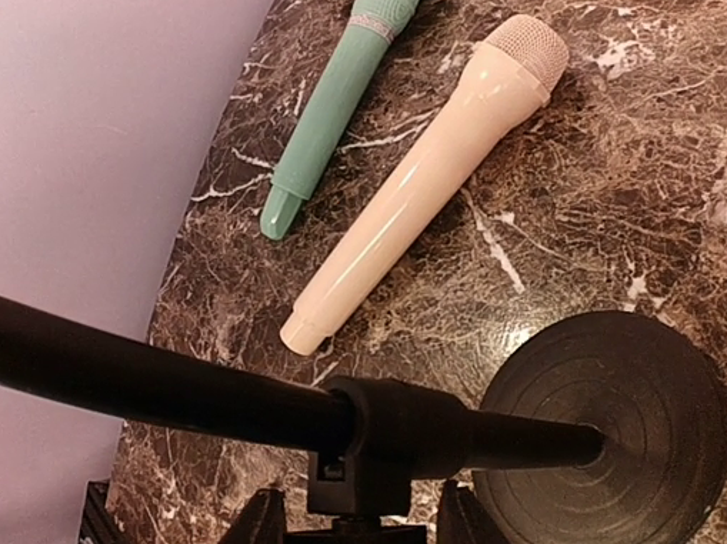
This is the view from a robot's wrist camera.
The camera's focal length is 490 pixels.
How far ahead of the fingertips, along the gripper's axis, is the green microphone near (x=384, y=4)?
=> 30.3 centimeters forward.
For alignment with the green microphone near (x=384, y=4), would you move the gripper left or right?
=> Right, judging by the image.
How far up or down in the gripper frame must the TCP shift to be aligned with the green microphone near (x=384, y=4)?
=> Go 11.7 centimeters up.
